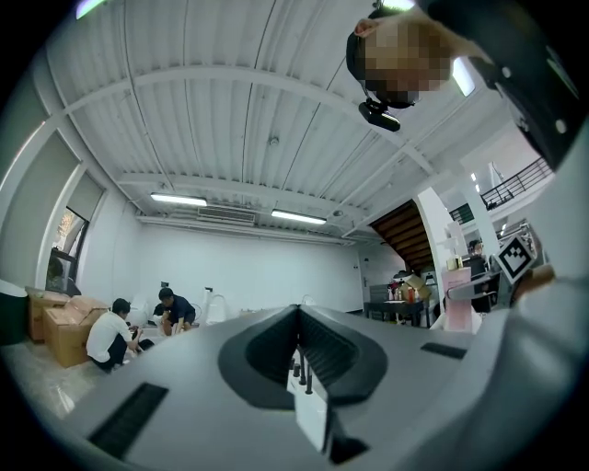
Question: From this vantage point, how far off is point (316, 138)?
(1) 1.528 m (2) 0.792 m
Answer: 1

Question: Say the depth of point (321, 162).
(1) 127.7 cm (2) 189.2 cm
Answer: 2

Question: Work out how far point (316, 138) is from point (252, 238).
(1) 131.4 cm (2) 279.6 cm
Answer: 2

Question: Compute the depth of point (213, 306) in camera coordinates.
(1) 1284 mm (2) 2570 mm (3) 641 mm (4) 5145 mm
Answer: 2

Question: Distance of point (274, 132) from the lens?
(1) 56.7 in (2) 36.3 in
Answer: 1

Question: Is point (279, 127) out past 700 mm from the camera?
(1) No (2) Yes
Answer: 2

